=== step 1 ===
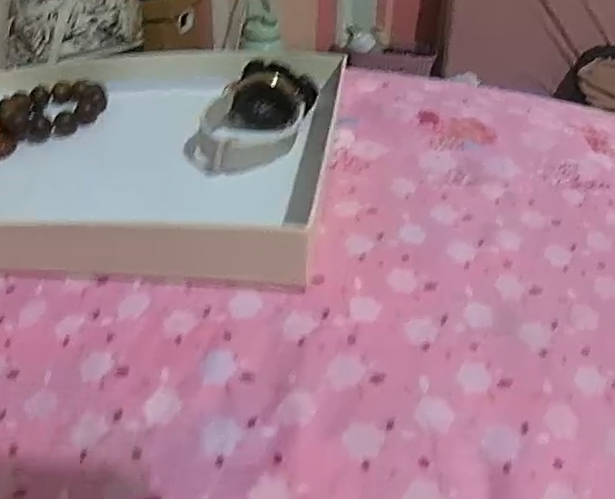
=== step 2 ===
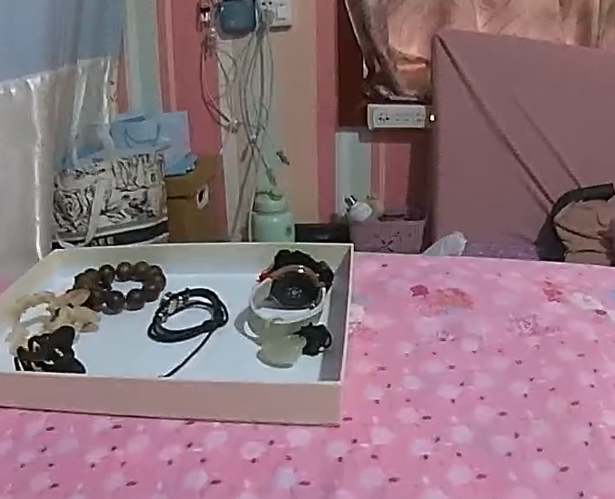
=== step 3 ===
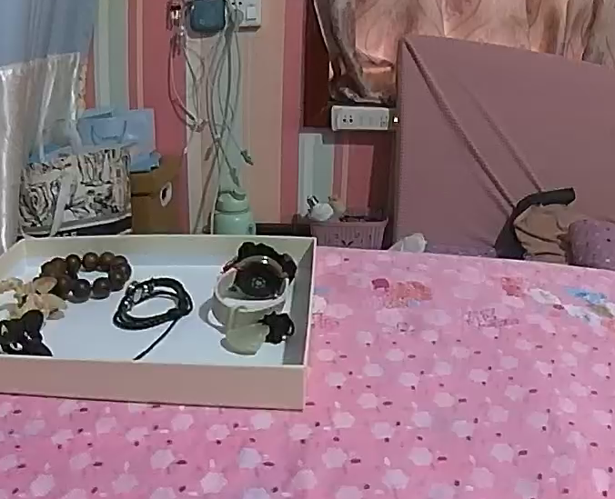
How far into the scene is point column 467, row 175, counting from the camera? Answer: 53.8in
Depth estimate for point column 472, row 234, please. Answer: 55.1in
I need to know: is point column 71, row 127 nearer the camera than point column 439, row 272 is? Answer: no
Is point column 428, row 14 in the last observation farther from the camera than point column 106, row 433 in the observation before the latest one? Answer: yes
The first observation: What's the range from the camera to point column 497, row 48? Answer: 45.2in
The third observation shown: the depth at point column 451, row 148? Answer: 53.1in
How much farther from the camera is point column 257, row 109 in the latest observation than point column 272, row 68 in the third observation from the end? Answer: 39.6in
